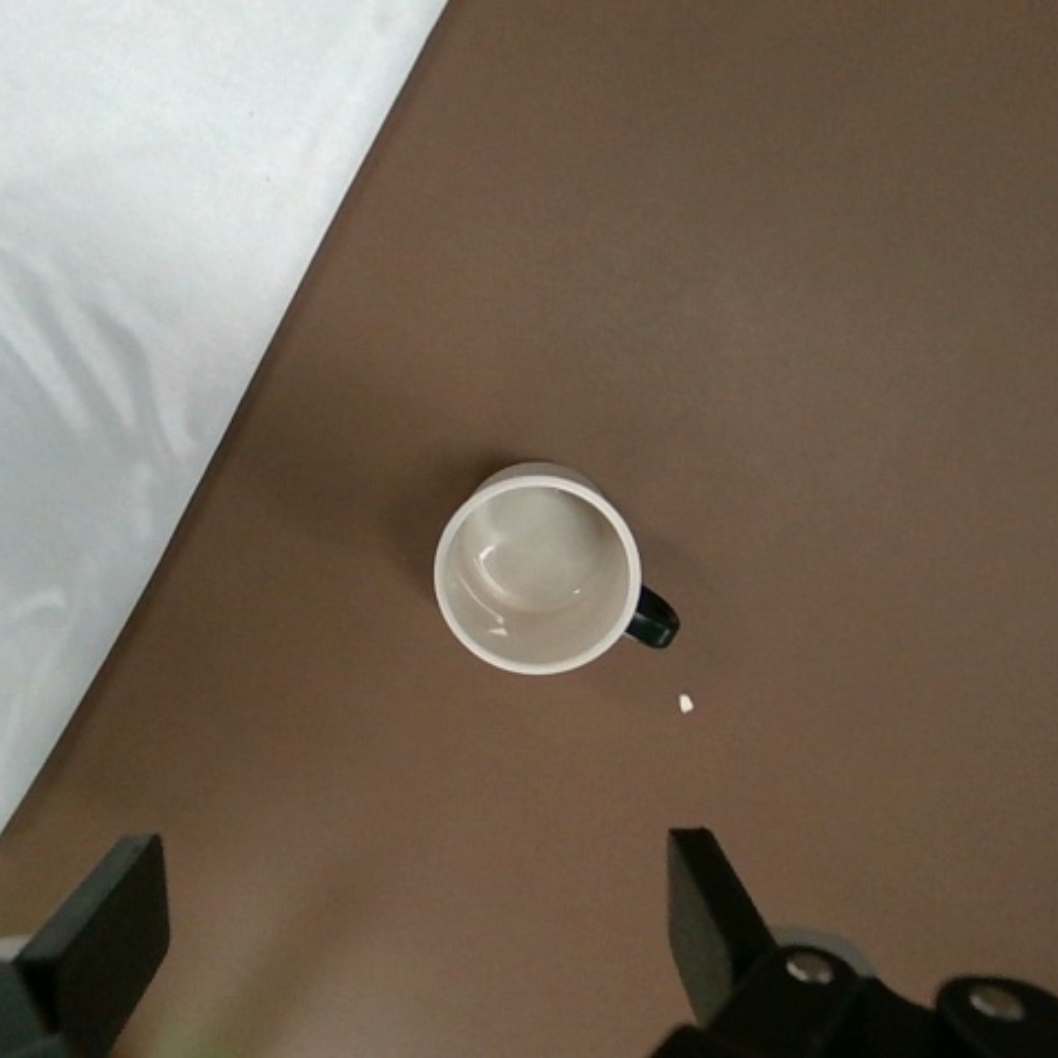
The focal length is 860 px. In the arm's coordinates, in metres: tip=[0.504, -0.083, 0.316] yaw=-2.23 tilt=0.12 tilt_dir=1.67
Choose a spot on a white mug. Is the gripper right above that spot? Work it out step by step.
White mug: at (536, 571)
Where the gripper would land: (499, 527)
Gap right in the picture ≈ 0.020 m
Gap up in the picture ≈ -0.025 m
Picture right, in the arm's axes = (cos(yaw), sin(yaw)) = (cos(-2.23), sin(-2.23)) = (-0.612, -0.790)
Picture up, in the arm's axes = (-sin(yaw), cos(yaw)) = (0.790, -0.612)
Move = gap right · picture right + gap up · picture up = 0.020 · (-0.612, -0.790) + (-0.025) · (0.790, -0.612) = (-0.032, -0.001) m
Target = tip + move = (0.504, -0.083) + (-0.032, -0.001) = (0.472, -0.084) m
Distance to move = √((-0.032)² + (-0.001)²) = 0.032 m
Lined up (within 0.02 m)? 0.032 ≥ 0.02, so no
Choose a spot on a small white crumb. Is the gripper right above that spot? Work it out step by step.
Small white crumb: at (684, 704)
Where the gripper would land: (499, 527)
Gap right in the picture ≈ 0.105 m
Gap up in the picture ≈ -0.102 m
Picture right, in the arm's axes = (cos(yaw), sin(yaw)) = (cos(-2.23), sin(-2.23)) = (-0.612, -0.790)
Picture up, in the arm's axes = (-sin(yaw), cos(yaw)) = (0.790, -0.612)
Move = gap right · picture right + gap up · picture up = 0.105 · (-0.612, -0.790) + (-0.102) · (0.790, -0.612) = (-0.145, -0.021) m
Target = tip + move = (0.504, -0.083) + (-0.145, -0.021) = (0.359, -0.104) m
Distance to move = √((-0.145)² + (-0.021)²) = 0.147 m
Lined up (within 0.02 m)? 0.147 ≥ 0.02, so no
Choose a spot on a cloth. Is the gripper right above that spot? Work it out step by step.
Cloth: at (7, 331)
Where the gripper would land: (499, 527)
Gap right in the picture ≈ -0.272 m
Gap up in the picture ≈ 0.109 m
Picture right, in the arm's axes = (cos(yaw), sin(yaw)) = (cos(-2.23), sin(-2.23)) = (-0.612, -0.790)
Picture up, in the arm's axes = (-sin(yaw), cos(yaw)) = (0.790, -0.612)
Move = gap right · picture right + gap up · picture up = -0.272 · (-0.612, -0.790) + 0.109 · (0.790, -0.612) = (0.253, 0.148) m
Target = tip + move = (0.504, -0.083) + (0.253, 0.148) = (0.757, 0.065) m
Distance to move = √(0.253² + 0.148²) = 0.293 m
Lined up (within 0.02 m)? 0.293 ≥ 0.02, so no
